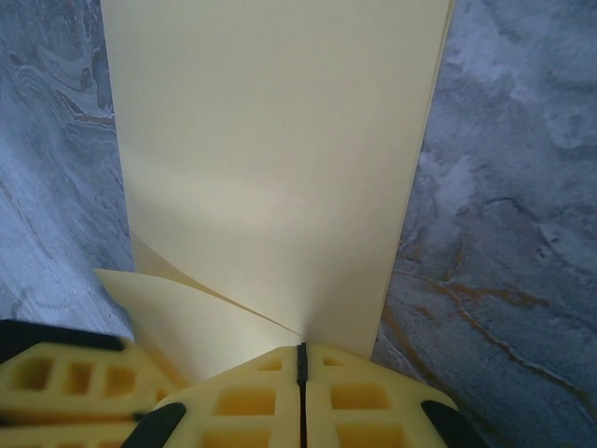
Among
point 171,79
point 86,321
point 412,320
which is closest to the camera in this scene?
point 412,320

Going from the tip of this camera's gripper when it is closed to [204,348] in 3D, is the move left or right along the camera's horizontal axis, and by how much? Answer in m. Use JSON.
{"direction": "left", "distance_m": 0.034}

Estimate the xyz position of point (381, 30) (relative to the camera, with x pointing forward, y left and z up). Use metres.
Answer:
(0.061, -0.014, 0.033)

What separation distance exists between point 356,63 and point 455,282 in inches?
1.70

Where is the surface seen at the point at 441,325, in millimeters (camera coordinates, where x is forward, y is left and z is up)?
(69, -27, -19)

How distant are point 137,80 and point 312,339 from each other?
90mm

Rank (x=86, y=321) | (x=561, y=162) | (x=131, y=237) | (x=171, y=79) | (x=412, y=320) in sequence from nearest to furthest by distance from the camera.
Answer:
(x=561, y=162)
(x=412, y=320)
(x=171, y=79)
(x=131, y=237)
(x=86, y=321)

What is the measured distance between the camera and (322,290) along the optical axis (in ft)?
0.281

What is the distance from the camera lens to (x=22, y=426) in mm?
103

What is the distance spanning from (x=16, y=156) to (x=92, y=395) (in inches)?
6.15

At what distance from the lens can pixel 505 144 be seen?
0.054 metres

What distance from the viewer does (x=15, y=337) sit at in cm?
11.1

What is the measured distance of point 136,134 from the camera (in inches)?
4.59

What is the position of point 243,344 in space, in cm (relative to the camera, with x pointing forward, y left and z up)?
(11.2, 1.7, -3.7)

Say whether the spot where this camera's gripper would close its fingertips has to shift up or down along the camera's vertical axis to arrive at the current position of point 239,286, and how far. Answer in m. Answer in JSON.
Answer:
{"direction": "up", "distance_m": 0.018}

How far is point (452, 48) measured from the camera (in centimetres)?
5.5

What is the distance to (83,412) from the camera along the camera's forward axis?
0.109m

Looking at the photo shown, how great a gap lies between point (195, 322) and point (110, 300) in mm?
71

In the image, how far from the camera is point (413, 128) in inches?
2.44

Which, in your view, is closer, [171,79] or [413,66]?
[413,66]

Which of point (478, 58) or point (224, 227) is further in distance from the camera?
point (224, 227)

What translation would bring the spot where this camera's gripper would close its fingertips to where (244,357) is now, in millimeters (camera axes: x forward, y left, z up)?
(20, 18, -6)

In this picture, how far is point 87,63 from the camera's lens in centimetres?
12.4

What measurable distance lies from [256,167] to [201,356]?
0.079 m

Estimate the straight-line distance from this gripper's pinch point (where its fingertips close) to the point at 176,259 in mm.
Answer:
57

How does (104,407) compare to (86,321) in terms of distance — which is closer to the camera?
(104,407)
